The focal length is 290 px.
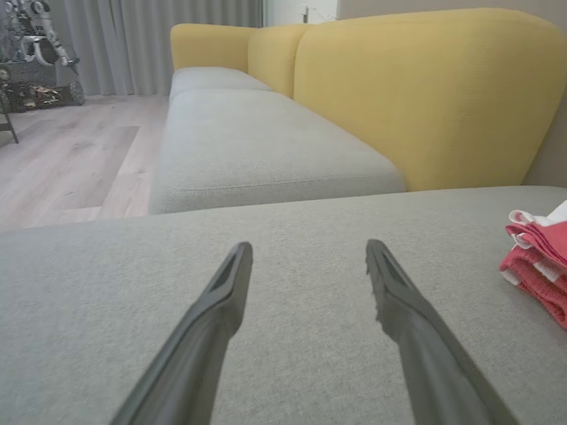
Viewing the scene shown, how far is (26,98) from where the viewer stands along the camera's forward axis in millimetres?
2463

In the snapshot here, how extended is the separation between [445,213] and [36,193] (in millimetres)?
1497

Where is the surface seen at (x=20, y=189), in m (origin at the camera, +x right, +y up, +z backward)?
(-1.100, 0.097, -1.258)

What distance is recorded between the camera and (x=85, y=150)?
1.70 metres

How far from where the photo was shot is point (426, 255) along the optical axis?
297 millimetres

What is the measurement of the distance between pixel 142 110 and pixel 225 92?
65.62 inches

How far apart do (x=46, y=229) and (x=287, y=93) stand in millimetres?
1451

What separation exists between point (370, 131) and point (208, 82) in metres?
1.17

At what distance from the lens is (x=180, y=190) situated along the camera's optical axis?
549mm

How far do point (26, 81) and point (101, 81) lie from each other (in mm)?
749

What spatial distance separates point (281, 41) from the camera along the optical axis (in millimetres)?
1633

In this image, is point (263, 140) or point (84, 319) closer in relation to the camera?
point (84, 319)

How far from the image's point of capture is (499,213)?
1.293ft

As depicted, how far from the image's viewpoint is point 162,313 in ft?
0.77

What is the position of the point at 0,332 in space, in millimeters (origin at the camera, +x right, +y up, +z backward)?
(-217, -92, -223)

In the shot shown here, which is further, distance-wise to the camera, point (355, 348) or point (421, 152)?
point (421, 152)

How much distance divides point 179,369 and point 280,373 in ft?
0.50

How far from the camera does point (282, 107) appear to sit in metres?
1.12

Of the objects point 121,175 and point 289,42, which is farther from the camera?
point 289,42

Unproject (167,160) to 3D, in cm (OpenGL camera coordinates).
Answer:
(-24.8, 11.1, -64.3)

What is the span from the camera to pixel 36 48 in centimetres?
250.1

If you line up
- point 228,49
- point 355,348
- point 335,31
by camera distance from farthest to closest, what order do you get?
point 228,49 → point 335,31 → point 355,348

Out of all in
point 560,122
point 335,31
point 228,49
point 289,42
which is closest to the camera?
point 560,122
